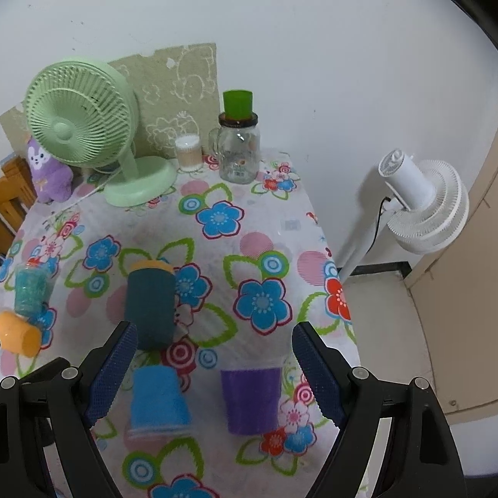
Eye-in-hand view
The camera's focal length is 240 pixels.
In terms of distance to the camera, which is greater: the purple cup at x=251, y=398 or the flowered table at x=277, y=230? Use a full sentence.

Checking the purple cup at x=251, y=398 against the flowered table, the farther from the camera turns out to be the flowered table.

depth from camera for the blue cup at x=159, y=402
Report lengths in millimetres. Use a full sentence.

The z-distance from the camera to the blue cup at x=159, y=402 is 201 millimeters.

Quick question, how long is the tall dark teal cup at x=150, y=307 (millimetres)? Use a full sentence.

The estimate for the length of the tall dark teal cup at x=150, y=307 is 109 millimeters.

